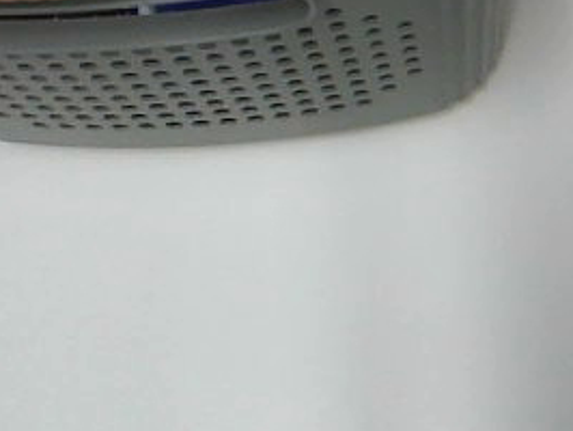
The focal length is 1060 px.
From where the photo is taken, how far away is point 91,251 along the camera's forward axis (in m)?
0.44

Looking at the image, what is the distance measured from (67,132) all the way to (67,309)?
0.229ft

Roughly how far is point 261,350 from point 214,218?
0.06m

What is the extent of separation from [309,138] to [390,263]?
2.46 inches

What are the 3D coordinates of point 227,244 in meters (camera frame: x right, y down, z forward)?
(-0.023, 0.011, 0.432)

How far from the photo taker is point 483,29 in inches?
14.43

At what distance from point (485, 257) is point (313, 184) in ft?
0.25

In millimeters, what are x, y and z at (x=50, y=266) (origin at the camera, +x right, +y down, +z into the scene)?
(-93, 19, 445)

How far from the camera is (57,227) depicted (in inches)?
17.65

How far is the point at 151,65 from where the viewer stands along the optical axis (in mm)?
348

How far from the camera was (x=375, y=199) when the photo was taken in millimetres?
425

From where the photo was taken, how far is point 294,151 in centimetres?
43.7

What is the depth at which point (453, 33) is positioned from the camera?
34.7cm

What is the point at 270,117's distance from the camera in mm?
401

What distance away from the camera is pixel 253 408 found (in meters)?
0.41

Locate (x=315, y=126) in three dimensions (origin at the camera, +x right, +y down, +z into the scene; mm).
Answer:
(11, -35, 415)

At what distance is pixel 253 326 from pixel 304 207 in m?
0.05

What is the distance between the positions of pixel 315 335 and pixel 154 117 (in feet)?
0.34
